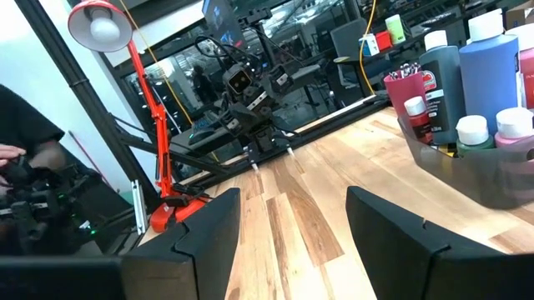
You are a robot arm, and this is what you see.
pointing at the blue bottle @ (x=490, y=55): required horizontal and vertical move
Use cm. right: 21.2 cm / up: 5.0 cm
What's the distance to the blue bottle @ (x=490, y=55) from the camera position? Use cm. around 27.7 cm
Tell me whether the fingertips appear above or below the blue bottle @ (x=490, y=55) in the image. below
